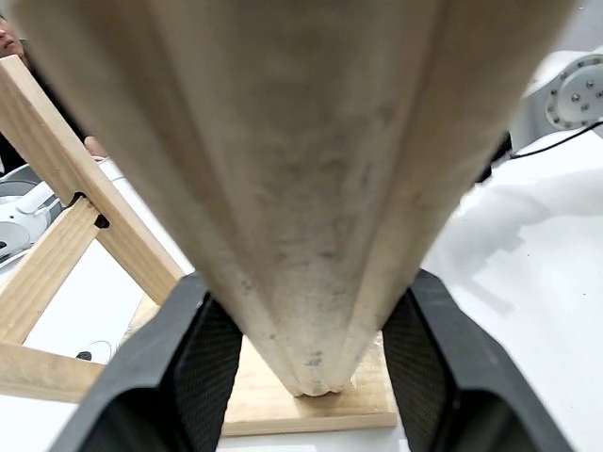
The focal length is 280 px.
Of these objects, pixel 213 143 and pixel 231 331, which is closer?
pixel 213 143

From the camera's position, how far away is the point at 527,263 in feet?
0.779

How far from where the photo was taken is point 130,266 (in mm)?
200

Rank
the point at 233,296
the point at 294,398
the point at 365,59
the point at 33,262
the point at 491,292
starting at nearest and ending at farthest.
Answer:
1. the point at 365,59
2. the point at 233,296
3. the point at 33,262
4. the point at 294,398
5. the point at 491,292

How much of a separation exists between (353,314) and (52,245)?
161 millimetres

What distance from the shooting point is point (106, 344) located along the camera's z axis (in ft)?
0.936

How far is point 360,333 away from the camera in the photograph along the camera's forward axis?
0.081 meters

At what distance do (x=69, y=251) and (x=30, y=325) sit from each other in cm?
4.0

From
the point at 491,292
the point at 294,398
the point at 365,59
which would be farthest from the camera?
the point at 491,292

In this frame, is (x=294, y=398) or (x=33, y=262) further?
(x=294, y=398)

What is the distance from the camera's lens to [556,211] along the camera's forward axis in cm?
26.6

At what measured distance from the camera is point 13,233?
0.460 m

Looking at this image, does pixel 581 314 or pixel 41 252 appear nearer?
pixel 41 252

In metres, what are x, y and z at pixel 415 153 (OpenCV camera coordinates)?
(0.016, -0.013, 0.041)

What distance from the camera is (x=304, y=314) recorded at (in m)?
0.069

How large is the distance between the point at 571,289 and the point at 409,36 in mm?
267

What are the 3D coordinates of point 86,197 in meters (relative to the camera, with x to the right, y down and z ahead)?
(-0.129, -0.028, 0.166)

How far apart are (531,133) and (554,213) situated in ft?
0.252

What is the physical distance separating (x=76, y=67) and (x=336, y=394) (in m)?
0.186

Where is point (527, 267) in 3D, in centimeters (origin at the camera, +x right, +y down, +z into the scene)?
(18.0, 1.8, 23.5)

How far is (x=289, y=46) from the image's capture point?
31mm

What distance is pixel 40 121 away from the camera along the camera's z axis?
140 mm

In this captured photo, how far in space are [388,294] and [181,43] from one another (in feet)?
0.190
